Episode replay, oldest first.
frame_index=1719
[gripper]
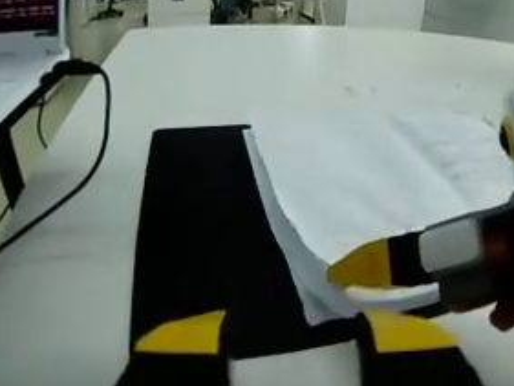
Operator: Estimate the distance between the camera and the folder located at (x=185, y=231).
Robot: 319 mm
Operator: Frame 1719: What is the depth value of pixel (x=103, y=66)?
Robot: 707 mm
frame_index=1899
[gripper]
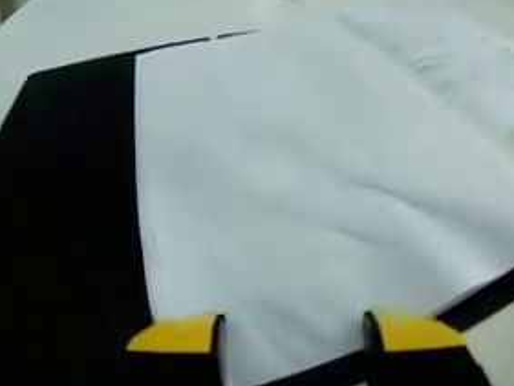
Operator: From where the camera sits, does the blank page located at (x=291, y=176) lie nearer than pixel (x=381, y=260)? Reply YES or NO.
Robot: NO
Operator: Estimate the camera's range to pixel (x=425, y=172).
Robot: 174 mm
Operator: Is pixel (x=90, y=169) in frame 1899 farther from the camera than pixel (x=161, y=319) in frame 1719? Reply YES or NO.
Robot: NO
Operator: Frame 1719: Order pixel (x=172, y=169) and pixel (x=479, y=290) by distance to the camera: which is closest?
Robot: pixel (x=479, y=290)
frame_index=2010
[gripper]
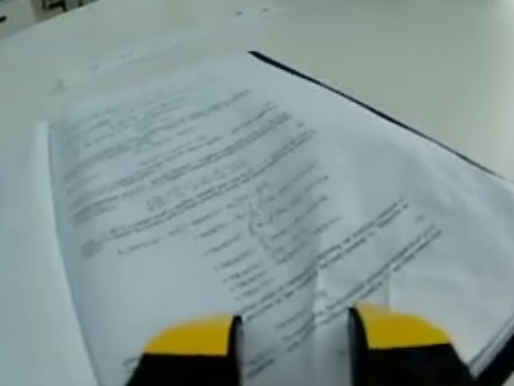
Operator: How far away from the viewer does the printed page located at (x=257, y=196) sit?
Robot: 171 mm
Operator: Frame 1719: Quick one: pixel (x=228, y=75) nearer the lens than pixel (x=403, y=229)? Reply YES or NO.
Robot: NO
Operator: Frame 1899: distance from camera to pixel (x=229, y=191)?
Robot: 180 mm
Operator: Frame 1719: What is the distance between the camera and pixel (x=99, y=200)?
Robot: 348 mm
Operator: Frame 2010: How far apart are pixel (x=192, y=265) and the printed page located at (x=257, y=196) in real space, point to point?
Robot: 44 mm
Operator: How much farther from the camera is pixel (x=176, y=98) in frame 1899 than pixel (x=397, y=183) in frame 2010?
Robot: 92 mm
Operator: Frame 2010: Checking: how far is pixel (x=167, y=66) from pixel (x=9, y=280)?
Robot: 257 mm
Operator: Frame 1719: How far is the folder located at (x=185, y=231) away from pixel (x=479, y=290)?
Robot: 228 mm
